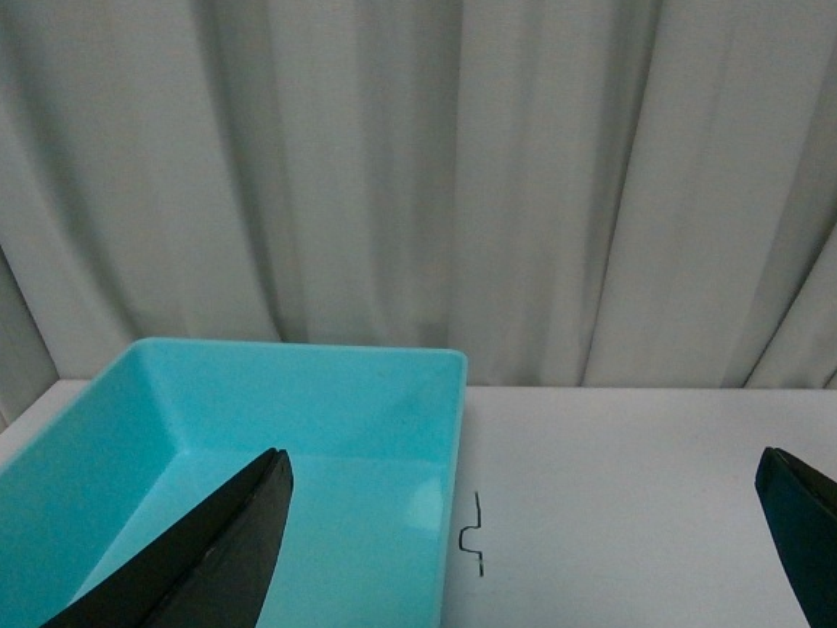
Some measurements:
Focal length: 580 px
The turquoise bin located at 393,410 is located 341 mm from the end effector's fingertips.
